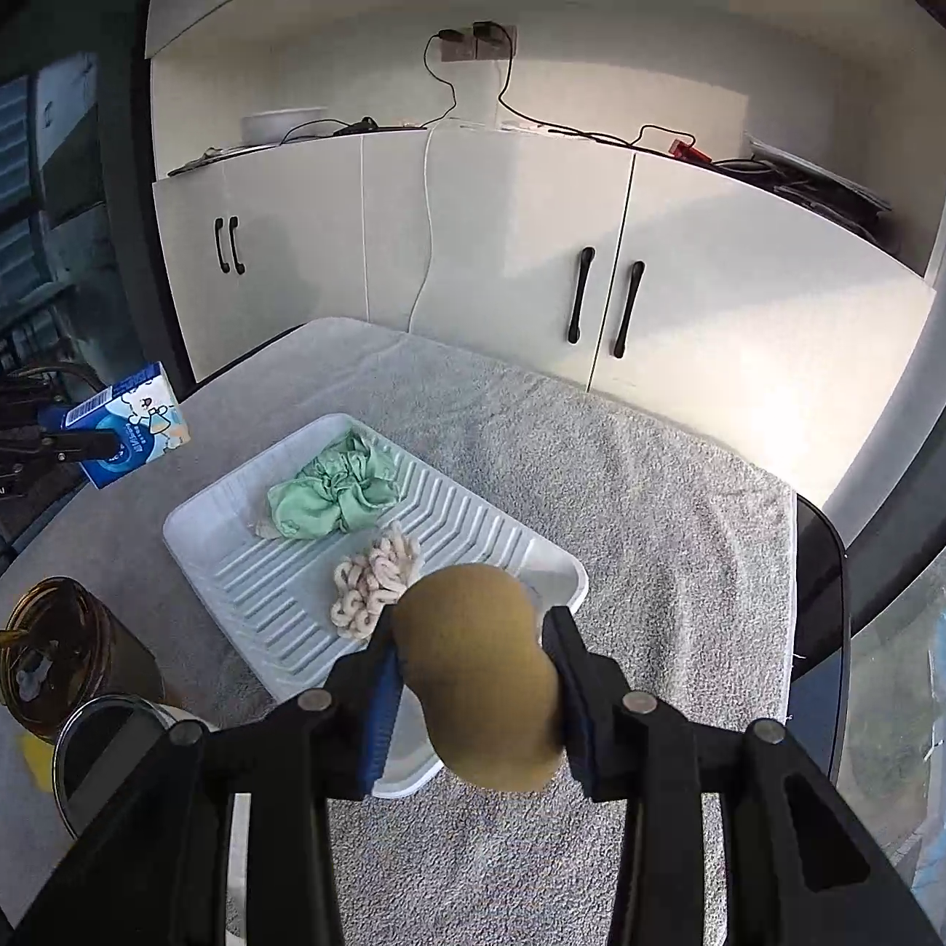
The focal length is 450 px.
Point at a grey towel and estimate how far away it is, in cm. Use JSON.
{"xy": [618, 481], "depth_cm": 39.2}
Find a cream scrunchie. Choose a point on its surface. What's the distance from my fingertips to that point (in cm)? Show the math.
Where the fingertips would meet: at (478, 627), depth: about 12.9 cm
Cream scrunchie: at (371, 583), depth: about 26.2 cm
Forward = object depth - fingertip depth = 26.2 - 12.9 = 13.3 cm
Right of the fingertips: about -6.3 cm
Down from the fingertips: about 1.1 cm
Distance = sqrt(forward^2 + right^2 + down^2) = sqrt(13.3^2 + (-6.3)^2 + 1.1^2) = 14.8 cm
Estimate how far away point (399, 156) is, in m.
0.467
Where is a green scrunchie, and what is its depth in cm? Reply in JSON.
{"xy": [331, 495], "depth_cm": 31.4}
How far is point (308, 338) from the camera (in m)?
0.564
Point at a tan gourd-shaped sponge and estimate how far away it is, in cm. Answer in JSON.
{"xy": [480, 677], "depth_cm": 8.8}
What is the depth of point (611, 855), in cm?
18.6
